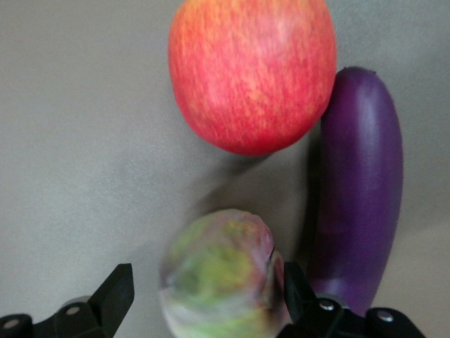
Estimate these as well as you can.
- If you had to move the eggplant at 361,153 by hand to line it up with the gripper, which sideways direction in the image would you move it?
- left
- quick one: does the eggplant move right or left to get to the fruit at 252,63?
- left
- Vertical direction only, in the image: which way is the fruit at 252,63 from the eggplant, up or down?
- up
